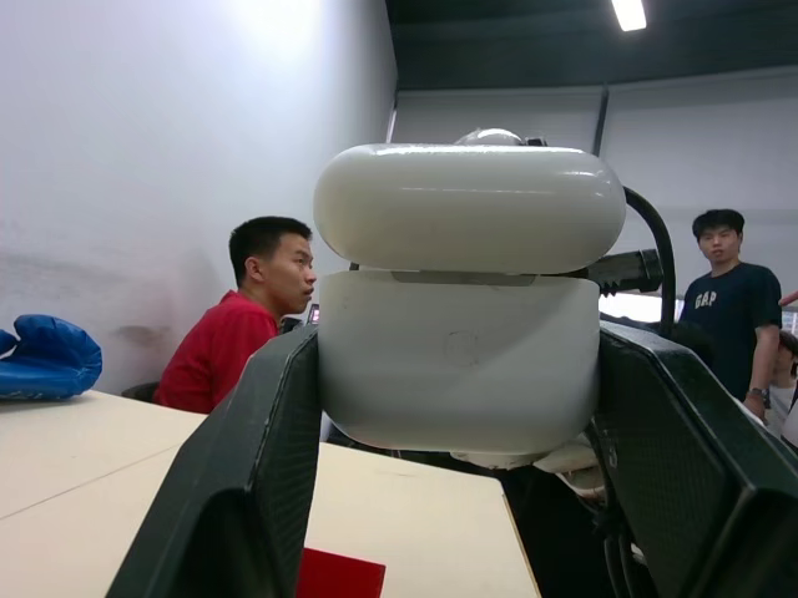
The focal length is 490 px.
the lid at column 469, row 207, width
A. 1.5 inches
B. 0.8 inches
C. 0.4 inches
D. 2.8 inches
B

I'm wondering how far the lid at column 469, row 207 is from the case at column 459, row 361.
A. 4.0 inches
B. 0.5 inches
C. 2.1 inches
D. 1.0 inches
D

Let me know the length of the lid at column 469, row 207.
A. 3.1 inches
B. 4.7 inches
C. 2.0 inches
C

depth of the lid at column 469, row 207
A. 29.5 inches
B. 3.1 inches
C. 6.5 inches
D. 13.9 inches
B

